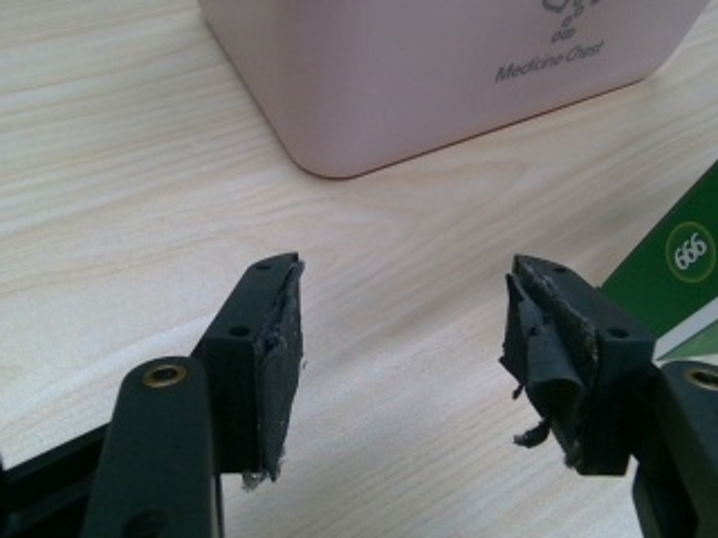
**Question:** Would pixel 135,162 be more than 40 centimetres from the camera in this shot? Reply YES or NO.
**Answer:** NO

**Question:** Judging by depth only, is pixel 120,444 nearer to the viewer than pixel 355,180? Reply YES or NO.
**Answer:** YES

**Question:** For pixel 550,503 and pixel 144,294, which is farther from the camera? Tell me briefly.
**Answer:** As for pixel 550,503 and pixel 144,294, the farther away is pixel 144,294.

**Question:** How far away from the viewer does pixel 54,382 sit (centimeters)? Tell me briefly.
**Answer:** From the viewpoint of this photo, pixel 54,382 is 14.2 centimetres away.

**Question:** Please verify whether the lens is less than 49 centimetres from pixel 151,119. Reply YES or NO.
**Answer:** YES

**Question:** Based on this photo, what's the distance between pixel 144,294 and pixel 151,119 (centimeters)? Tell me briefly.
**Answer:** The estimated distance from pixel 151,119 to pixel 144,294 is 8.5 centimetres.

